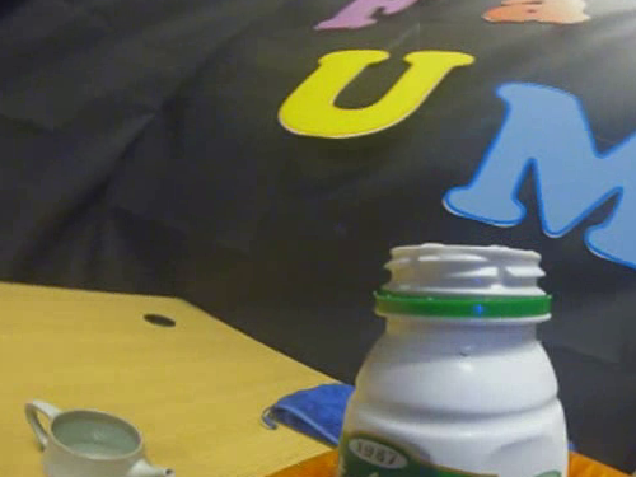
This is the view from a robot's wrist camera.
Question: Is pixel (464, 144) more distant from the camera than 25cm? (Y/N)
Answer: Y

Question: Okay, pixel (352, 262) versus pixel (224, 79): which one's closer to the camera?
Answer: Pixel (352, 262)

Question: Pixel (592, 181) is how far from pixel (160, 167) in cm?
Answer: 82.4cm

Question: Could you estimate how far pixel (291, 207) is from the camera in cm?
Answer: 69.5cm

